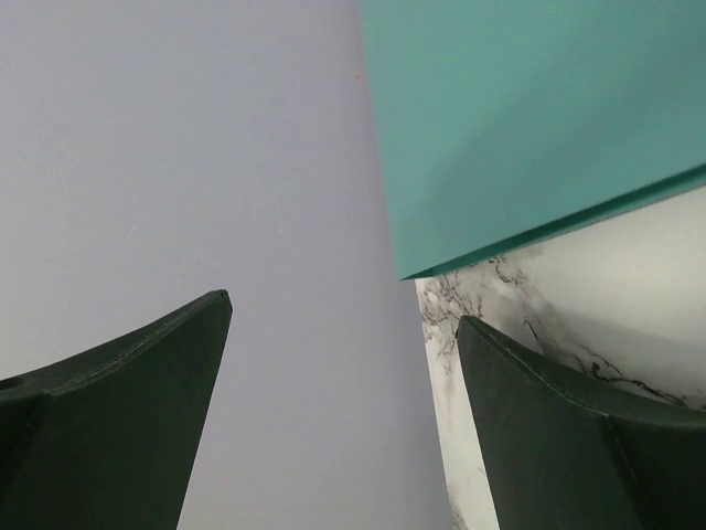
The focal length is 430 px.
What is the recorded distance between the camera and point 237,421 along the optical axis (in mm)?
290

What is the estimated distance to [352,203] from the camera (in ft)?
1.027

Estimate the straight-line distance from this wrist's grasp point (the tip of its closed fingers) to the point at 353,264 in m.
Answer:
0.160

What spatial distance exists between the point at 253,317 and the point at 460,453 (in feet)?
0.524

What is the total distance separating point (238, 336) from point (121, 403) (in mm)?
214

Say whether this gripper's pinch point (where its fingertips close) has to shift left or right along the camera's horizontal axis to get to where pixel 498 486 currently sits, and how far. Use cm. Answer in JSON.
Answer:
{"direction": "right", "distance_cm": 4.3}

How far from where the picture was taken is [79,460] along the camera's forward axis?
7.4 centimetres

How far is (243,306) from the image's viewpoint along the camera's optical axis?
300 mm

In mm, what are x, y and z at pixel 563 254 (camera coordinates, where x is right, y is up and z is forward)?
(52, 4, 108)

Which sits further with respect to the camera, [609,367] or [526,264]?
[526,264]

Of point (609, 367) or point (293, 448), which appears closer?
point (609, 367)

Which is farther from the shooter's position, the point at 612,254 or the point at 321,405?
the point at 321,405

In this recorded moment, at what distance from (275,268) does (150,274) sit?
0.086m

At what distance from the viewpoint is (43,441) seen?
65 millimetres

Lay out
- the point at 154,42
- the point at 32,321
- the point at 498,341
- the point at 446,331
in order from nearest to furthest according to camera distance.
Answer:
the point at 498,341 < the point at 446,331 < the point at 32,321 < the point at 154,42

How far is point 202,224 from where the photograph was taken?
0.306 m

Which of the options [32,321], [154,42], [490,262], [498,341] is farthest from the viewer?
[154,42]

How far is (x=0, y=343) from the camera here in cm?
28.7

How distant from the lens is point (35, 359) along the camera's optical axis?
0.287 m

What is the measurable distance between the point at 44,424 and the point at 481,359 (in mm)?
100

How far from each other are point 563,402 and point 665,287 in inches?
1.10

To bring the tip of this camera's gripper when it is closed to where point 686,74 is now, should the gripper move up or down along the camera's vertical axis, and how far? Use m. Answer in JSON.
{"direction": "up", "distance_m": 0.049}

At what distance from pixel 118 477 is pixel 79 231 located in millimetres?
268

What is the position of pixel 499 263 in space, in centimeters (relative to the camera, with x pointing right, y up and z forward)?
(4.9, 0.2, 14.8)

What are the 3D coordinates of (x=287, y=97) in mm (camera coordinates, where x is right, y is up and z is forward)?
(-51, 129, 321)

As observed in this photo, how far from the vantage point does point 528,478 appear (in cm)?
8.9

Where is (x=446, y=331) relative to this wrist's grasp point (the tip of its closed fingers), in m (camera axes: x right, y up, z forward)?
(0.053, -0.013, 0.073)
